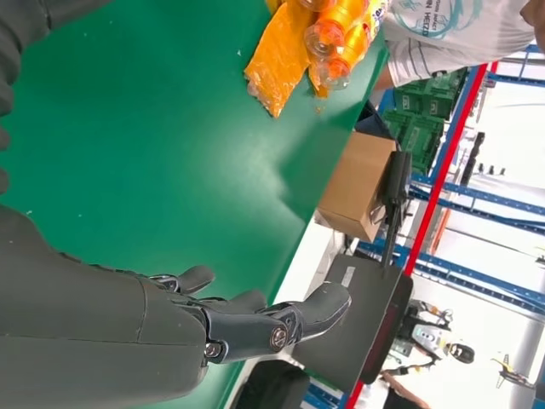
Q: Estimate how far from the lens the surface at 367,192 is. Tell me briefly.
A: The surface at 367,192 is at a depth of 83.2 cm.
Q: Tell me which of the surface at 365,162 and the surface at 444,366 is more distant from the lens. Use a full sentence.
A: Seen from the camera, of the surface at 365,162 and the surface at 444,366 the further one is the surface at 444,366.
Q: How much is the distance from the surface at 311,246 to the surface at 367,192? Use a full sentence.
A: Measured point to point, the surface at 311,246 and the surface at 367,192 are 17.9 cm apart.
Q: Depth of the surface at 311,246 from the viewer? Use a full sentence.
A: From the viewpoint of this photo, the surface at 311,246 is 86.6 cm away.
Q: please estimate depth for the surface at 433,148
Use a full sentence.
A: Looking through the camera, the surface at 433,148 is about 256.9 cm away.
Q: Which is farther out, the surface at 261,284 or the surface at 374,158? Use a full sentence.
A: Of the surface at 261,284 and the surface at 374,158, the more distant from the viewpoint is the surface at 374,158.
